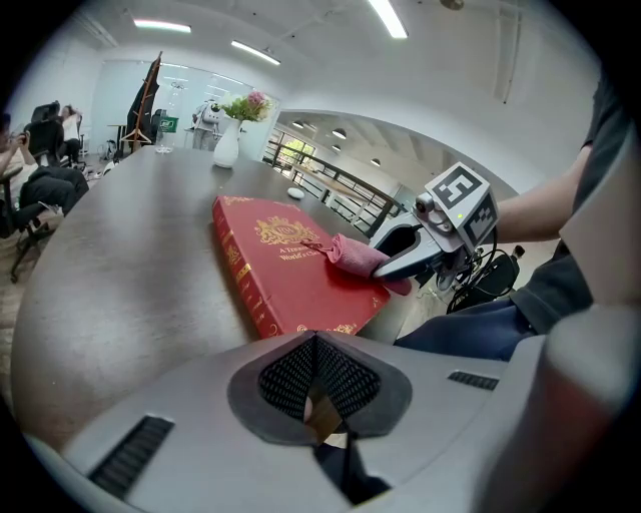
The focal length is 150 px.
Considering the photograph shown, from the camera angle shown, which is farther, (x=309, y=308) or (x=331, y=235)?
(x=331, y=235)

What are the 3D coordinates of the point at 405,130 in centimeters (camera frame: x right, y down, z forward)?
(232.3, -332.1, 295.9)

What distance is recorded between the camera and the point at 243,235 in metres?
0.17

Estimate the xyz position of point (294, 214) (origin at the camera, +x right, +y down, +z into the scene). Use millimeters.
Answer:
(-43, -81, 286)

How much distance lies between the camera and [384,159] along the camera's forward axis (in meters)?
4.51

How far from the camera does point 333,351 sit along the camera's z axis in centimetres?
8.6

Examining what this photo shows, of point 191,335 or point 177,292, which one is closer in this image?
point 191,335

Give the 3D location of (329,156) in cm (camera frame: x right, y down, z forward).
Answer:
(44.0, -364.3, 492.5)

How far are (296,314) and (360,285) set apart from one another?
0.342ft

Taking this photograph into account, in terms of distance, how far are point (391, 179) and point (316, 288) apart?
5938mm

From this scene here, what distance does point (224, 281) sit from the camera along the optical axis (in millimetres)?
162

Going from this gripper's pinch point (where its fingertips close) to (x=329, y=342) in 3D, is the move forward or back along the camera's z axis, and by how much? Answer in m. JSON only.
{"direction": "back", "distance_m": 0.019}

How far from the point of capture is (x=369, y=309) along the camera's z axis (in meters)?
0.16

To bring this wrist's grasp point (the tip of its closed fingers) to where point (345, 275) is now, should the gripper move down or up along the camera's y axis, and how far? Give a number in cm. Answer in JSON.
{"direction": "up", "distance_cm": 2.8}

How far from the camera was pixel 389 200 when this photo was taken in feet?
7.67

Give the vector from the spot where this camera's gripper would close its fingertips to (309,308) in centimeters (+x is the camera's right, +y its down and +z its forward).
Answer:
(-1.4, -0.6, 2.4)

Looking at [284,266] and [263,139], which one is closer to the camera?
[284,266]

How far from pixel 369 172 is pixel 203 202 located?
5.83m

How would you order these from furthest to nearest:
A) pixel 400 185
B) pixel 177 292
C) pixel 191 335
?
1. pixel 400 185
2. pixel 177 292
3. pixel 191 335

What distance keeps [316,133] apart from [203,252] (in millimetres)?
5999

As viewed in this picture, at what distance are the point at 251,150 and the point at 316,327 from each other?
590.1cm

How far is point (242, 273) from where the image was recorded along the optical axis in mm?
138

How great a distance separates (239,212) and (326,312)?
0.18m

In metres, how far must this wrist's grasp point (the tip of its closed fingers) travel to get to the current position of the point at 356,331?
0.04

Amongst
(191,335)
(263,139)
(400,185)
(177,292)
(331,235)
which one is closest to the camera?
(191,335)

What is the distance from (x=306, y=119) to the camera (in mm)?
4090

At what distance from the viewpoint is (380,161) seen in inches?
180.17
